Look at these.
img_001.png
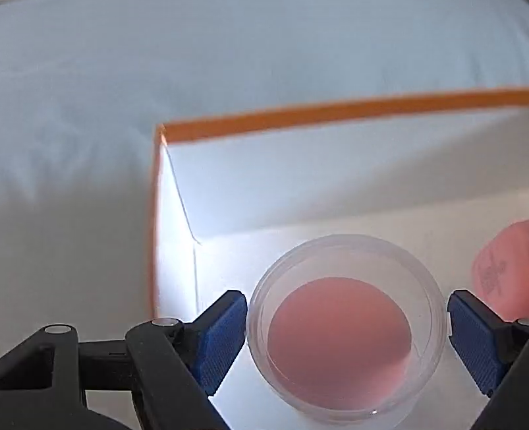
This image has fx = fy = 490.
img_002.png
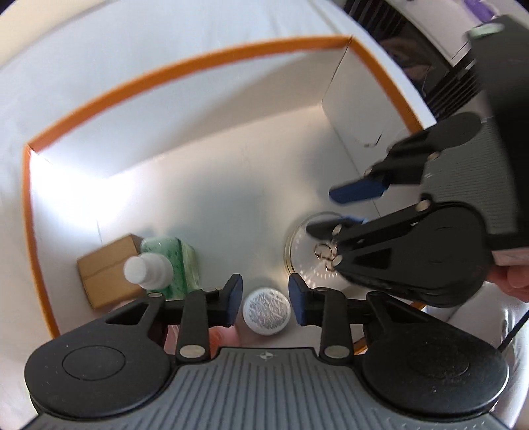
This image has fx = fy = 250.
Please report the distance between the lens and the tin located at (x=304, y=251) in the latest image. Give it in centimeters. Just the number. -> 20.8
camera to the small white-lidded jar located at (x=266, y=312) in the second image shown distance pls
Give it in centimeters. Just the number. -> 18.7
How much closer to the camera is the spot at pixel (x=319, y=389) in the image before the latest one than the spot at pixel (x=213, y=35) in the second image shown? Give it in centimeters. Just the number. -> 13.1
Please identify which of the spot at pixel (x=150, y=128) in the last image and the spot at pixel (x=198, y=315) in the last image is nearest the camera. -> spot at pixel (x=198, y=315) in the last image
